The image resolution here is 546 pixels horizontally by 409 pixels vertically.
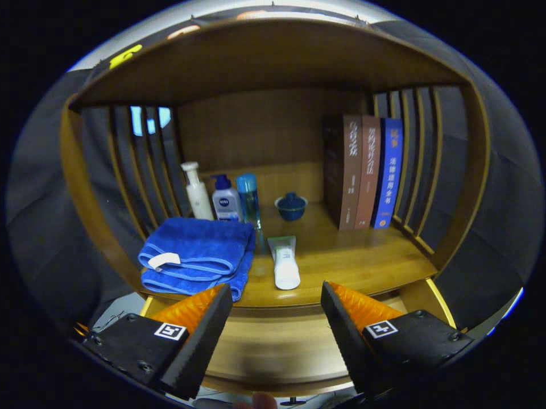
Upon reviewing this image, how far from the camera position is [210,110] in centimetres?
40.0

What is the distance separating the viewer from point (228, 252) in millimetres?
255

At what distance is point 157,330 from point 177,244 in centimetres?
23.8

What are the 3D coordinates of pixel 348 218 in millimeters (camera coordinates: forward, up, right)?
(366, -32, 159)

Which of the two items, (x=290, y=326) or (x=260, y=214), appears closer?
(x=290, y=326)

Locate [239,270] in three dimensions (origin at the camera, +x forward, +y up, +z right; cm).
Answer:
(26.1, -11.4, -5.1)

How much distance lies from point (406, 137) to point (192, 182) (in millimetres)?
456

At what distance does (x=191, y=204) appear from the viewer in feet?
1.257

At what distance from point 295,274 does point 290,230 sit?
0.512 ft

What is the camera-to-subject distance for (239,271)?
0.853ft

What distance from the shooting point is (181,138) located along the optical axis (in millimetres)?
432

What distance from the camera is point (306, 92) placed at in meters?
0.379

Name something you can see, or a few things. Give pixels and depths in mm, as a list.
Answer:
- wooden countertop (353, 255): 300 mm
- open drawer (279, 346): 234 mm
- small blue lidded bowl (291, 206): 409 mm
- white tube (286, 263): 266 mm
- blue bottle (249, 198): 372 mm
- dark-capped lotion bottle (226, 199): 406 mm

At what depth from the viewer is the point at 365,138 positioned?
28.3cm

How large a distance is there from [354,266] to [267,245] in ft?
0.563

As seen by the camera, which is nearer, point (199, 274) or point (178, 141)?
point (199, 274)

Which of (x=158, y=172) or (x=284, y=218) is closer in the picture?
(x=158, y=172)

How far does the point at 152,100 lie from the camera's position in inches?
10.65
